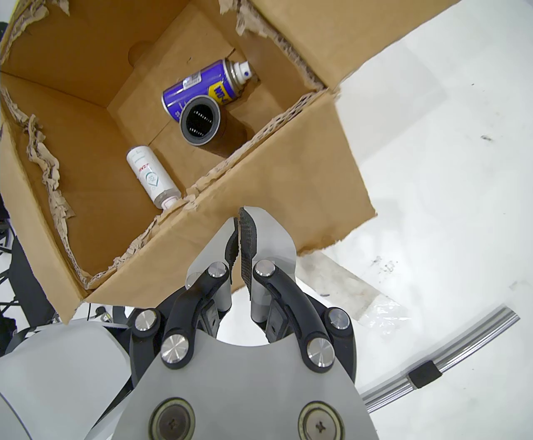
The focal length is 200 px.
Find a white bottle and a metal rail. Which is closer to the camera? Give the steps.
White bottle: pixel (152, 177), depth ≈ 25.8 cm
Metal rail: pixel (458, 346), depth ≈ 20.3 cm
Comparison: 20.3 < 25.8
Closer to the camera: metal rail
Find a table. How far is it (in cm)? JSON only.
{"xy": [437, 146], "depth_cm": 19.6}
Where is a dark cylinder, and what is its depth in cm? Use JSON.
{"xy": [200, 121], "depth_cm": 20.8}
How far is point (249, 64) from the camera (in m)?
0.218
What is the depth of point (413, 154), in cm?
20.4
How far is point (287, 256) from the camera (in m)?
0.094
